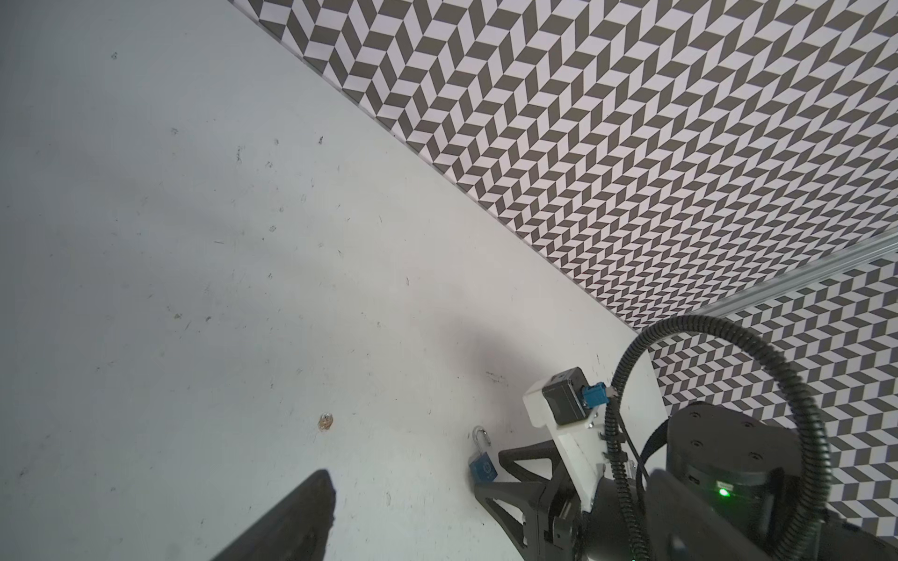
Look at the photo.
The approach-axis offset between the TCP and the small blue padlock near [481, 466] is 6.1 in.
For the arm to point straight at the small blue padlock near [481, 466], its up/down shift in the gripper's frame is 7.4 in down.
